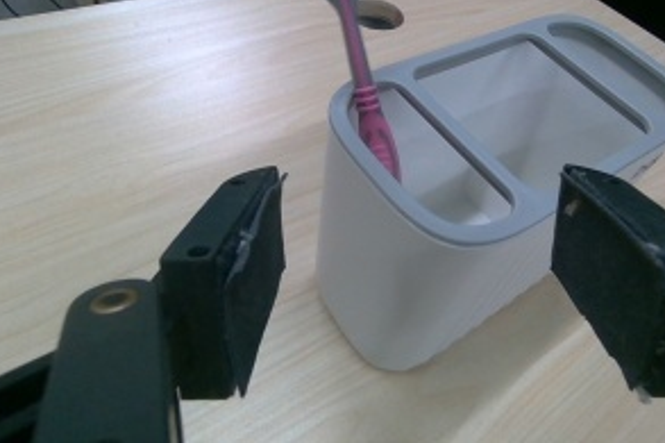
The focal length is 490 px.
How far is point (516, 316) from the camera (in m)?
0.249
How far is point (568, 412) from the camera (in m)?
0.221
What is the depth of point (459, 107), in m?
0.225
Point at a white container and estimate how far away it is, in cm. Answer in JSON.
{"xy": [541, 96], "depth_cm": 24.5}
